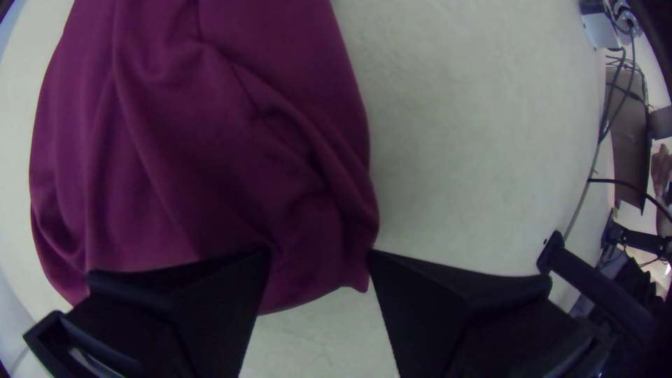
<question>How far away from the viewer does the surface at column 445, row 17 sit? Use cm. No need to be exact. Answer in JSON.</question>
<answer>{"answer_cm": 10}</answer>
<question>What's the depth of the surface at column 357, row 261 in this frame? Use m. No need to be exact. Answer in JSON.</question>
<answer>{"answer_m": 0.13}</answer>
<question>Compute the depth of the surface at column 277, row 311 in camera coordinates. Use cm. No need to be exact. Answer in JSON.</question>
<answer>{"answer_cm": 13}</answer>
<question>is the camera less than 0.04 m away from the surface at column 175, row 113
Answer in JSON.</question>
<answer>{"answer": false}</answer>
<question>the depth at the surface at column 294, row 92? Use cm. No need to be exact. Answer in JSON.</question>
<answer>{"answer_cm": 10}</answer>
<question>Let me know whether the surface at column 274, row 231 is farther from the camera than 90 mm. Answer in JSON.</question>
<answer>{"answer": true}</answer>
